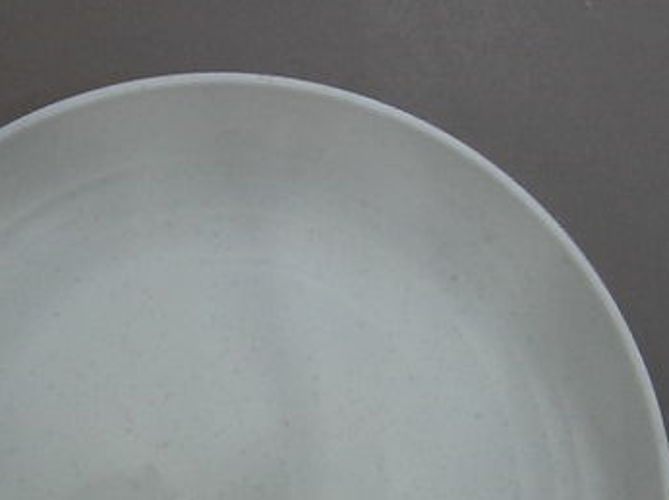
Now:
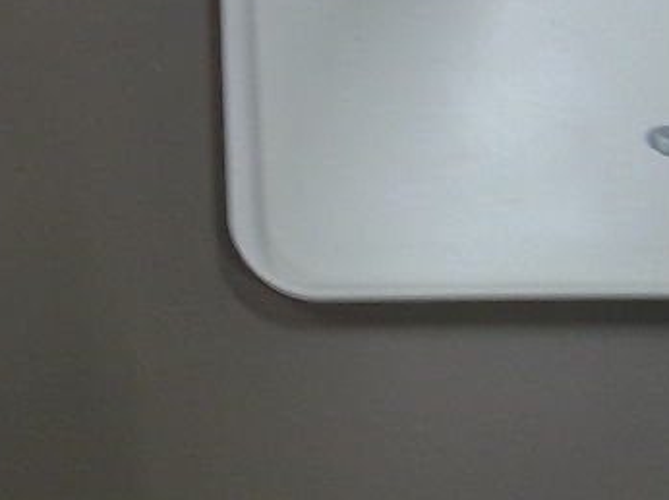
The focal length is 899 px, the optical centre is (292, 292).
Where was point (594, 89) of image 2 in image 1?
out of view
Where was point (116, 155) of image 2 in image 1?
out of view
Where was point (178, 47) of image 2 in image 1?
out of view
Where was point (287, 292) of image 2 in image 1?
out of view
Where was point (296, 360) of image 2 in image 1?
out of view
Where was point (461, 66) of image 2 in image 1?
out of view
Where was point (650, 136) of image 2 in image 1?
out of view
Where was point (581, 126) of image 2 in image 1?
out of view
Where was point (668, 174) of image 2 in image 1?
out of view
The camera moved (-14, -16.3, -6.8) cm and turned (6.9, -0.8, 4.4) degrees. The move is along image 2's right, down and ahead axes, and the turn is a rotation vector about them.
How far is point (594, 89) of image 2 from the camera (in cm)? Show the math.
Same point in image 1: out of view, so can't triangulate
Estimated depth ≈ 41.6 cm
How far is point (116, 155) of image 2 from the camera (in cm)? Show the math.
Same point in image 1: out of view, so can't triangulate
Estimated depth ≈ 38.5 cm
